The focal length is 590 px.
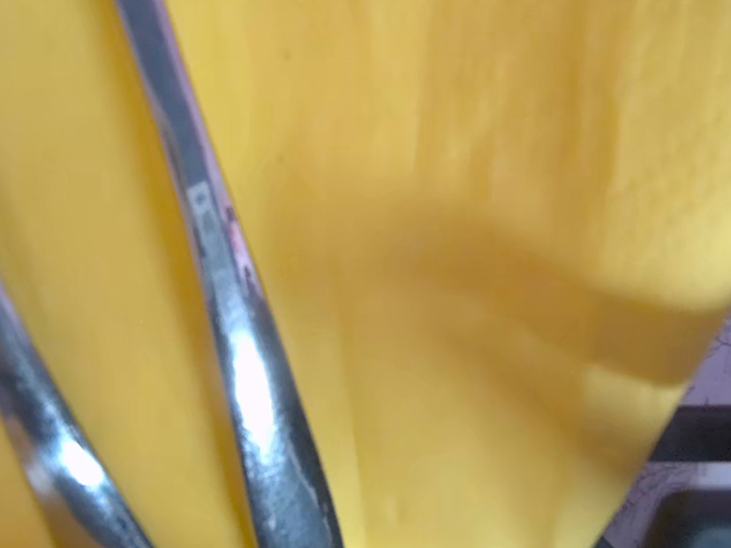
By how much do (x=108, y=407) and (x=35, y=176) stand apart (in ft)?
0.078

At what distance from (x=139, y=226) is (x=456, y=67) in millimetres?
38

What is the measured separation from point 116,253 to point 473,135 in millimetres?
42

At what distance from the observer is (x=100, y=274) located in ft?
0.205

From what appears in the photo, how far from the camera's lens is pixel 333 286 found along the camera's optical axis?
0.250 ft

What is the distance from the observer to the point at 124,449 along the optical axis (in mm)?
67

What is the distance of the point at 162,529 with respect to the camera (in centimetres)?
7.1

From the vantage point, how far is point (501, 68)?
70mm

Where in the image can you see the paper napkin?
(516,154)

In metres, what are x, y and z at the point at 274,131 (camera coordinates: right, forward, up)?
(-0.011, 0.069, 0.014)

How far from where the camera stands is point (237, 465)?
0.242ft

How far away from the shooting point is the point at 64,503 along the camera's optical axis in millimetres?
63

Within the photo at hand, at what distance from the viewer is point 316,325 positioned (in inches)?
3.02

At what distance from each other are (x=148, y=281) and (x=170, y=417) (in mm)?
16

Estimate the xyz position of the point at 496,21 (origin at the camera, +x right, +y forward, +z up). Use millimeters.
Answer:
(13, 69, 24)
